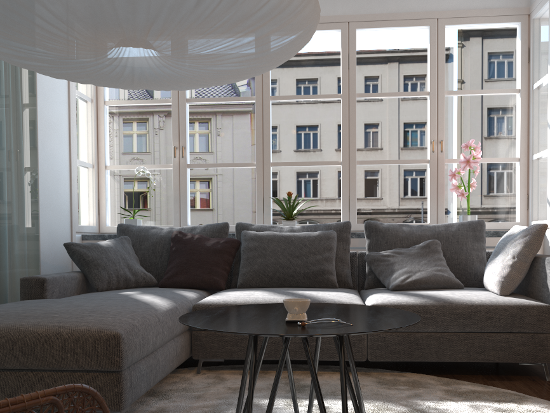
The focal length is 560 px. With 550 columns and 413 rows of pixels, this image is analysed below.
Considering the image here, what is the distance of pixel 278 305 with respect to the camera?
2308mm

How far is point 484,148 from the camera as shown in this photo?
170 ft

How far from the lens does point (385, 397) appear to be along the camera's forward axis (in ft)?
8.28

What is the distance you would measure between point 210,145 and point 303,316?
2408 inches

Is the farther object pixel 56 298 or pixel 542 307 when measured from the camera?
pixel 56 298

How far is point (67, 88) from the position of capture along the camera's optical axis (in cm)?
426

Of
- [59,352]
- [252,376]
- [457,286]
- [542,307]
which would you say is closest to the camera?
[252,376]

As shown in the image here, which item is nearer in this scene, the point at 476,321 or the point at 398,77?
the point at 476,321

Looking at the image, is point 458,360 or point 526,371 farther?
point 526,371

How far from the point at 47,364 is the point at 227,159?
60.0m

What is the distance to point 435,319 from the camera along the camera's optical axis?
289 cm

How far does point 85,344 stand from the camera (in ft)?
6.78

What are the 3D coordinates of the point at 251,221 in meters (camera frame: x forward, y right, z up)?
(60.70, -2.56, -1.64)

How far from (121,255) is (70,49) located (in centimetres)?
184

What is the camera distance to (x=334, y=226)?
12.9 ft

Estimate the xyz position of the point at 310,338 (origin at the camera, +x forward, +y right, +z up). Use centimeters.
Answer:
(296, 19, -71)

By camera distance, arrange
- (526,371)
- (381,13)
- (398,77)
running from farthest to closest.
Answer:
(398,77), (381,13), (526,371)

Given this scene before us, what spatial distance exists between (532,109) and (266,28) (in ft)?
9.88

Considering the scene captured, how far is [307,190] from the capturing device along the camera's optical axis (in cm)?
6025

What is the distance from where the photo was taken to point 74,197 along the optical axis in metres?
4.26

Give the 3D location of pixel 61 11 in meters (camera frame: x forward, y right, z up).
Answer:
(1.86, -0.68, 0.61)

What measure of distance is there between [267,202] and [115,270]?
144 cm

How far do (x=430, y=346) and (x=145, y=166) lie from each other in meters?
2.82
